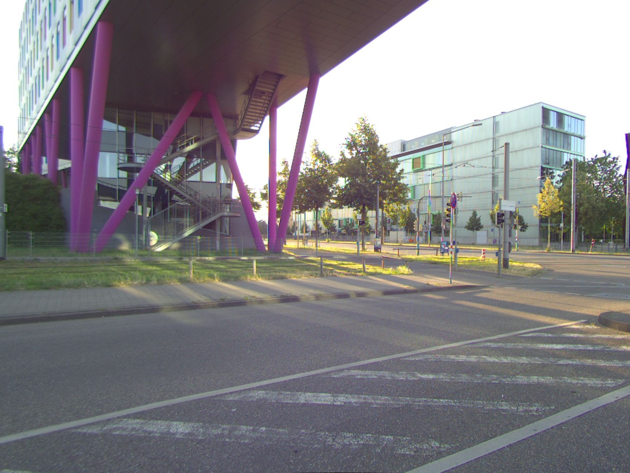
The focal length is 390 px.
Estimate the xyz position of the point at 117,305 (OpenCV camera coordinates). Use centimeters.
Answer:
(-411, 140, 842)

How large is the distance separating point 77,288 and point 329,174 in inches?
1534

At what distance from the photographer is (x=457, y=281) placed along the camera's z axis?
13.7m

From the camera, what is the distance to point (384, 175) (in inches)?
1499

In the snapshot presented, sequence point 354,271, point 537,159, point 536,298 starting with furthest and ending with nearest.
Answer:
point 537,159 > point 354,271 > point 536,298

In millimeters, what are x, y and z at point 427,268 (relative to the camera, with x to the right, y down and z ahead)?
(5565, 1535, 18823)

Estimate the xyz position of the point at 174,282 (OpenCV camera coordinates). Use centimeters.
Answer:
(-418, 131, 1194)

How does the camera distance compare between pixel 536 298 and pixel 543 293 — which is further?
pixel 543 293

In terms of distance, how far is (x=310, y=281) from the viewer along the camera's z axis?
1268cm

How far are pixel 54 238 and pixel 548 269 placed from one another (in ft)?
107

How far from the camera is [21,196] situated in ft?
103

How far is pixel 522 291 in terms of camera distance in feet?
38.2

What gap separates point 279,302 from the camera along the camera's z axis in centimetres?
947

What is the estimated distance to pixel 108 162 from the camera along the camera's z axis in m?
38.5

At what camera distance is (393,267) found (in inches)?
751

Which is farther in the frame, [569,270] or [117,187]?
[117,187]

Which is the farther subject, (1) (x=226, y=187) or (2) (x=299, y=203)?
(2) (x=299, y=203)

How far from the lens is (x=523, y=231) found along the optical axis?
7325 cm

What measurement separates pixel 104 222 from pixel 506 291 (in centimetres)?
2597

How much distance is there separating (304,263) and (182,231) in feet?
46.0

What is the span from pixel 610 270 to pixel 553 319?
1429 cm

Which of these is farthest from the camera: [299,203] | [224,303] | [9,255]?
[299,203]

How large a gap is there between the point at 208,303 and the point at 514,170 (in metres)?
79.8
